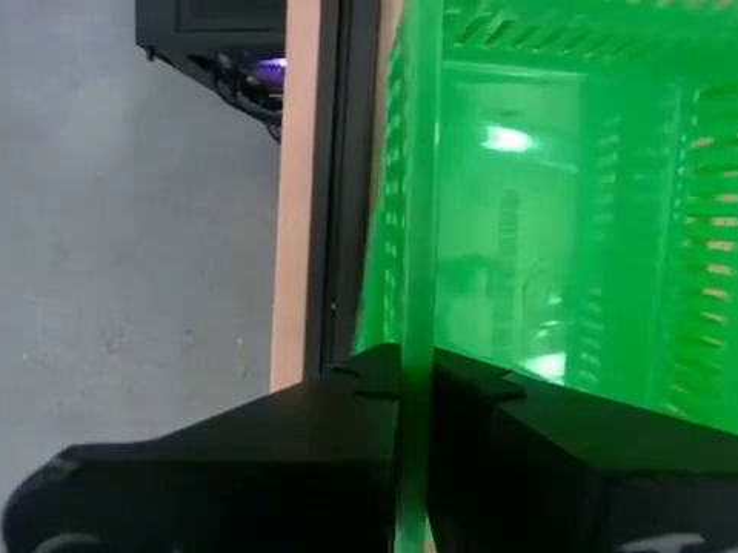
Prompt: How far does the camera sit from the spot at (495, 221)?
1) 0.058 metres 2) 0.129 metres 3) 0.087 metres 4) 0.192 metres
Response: 4) 0.192 metres

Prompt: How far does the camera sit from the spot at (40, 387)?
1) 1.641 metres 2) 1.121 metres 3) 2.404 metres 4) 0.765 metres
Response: 2) 1.121 metres

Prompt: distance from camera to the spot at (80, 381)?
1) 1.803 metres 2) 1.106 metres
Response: 2) 1.106 metres

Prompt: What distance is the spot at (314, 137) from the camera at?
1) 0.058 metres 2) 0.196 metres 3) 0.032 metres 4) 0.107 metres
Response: 2) 0.196 metres

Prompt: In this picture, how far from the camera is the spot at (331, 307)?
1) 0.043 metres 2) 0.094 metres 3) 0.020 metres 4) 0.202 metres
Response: 4) 0.202 metres

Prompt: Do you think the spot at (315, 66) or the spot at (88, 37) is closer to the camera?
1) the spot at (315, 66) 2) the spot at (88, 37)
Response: 1) the spot at (315, 66)

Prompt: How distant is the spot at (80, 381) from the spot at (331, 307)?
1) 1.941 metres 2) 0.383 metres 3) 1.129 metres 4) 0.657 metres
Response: 3) 1.129 metres

